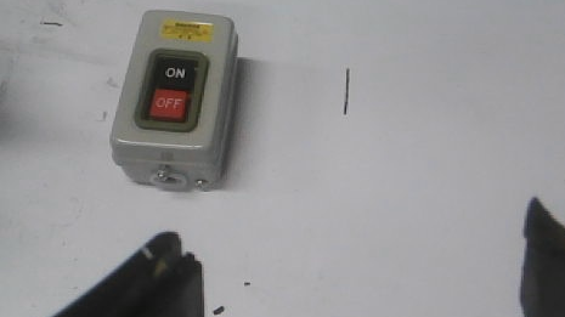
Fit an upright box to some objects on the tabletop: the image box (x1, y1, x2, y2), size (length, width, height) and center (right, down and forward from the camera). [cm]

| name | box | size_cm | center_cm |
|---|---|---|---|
| gray switch box | [111, 11, 238, 189] | [9.6, 5.8, 5.4] | [-5.8, -3.3, 36.6] |

